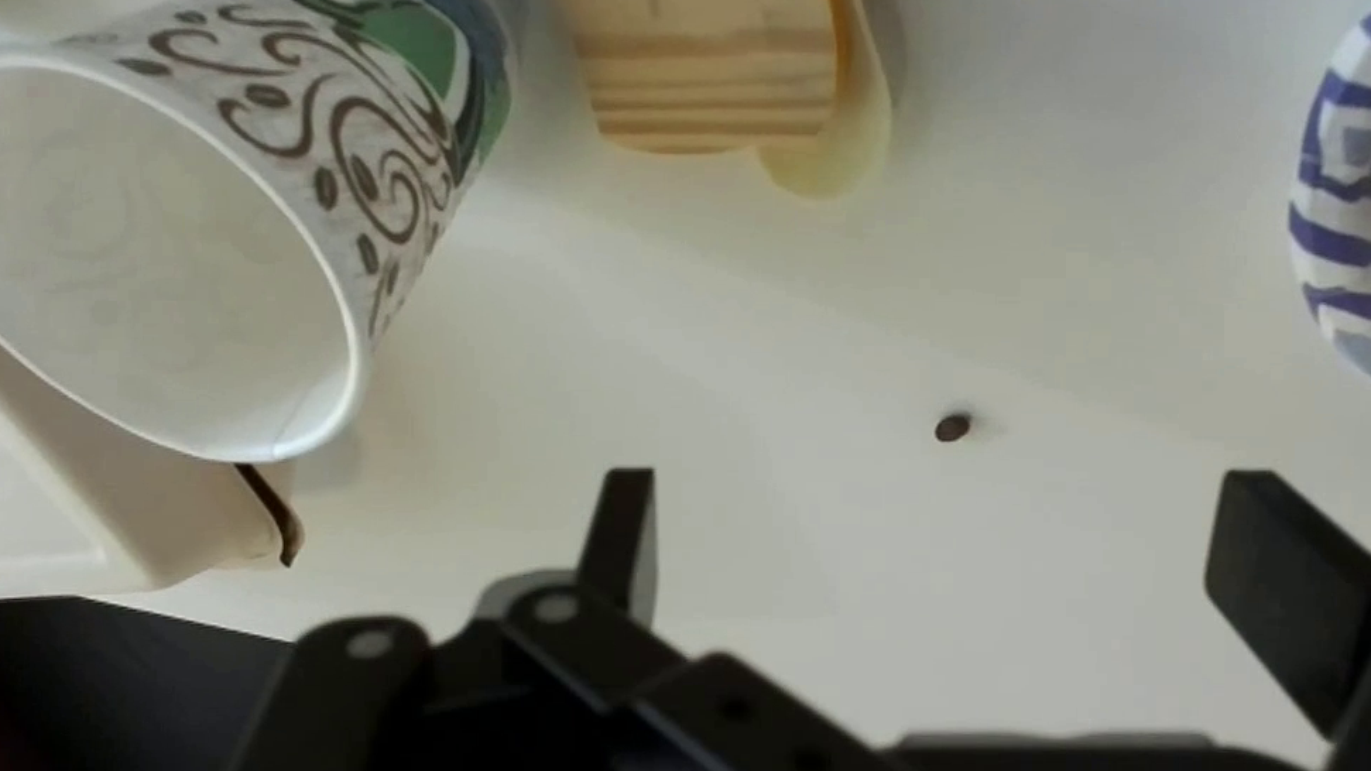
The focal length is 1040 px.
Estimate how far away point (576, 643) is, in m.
0.109
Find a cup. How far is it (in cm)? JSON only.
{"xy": [191, 174], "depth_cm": 24.0}
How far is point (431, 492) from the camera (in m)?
0.391
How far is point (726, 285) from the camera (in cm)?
29.7
